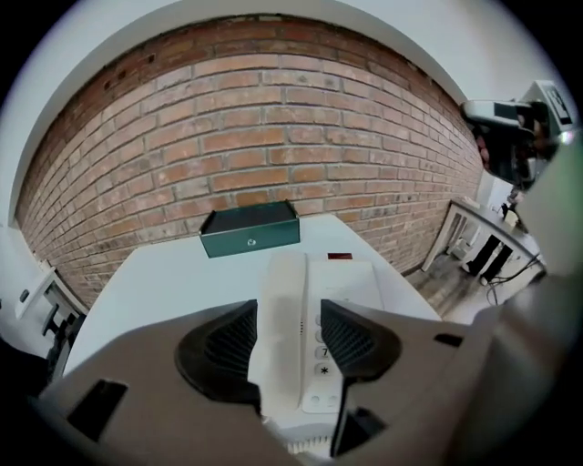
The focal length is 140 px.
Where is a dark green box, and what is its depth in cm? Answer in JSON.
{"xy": [250, 229], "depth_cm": 32.3}
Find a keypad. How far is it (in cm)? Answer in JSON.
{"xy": [323, 355], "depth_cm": 12.3}
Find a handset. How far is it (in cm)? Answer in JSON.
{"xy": [281, 319], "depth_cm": 15.2}
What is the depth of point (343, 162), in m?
0.43
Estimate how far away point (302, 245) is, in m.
0.37
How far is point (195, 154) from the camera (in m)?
0.32
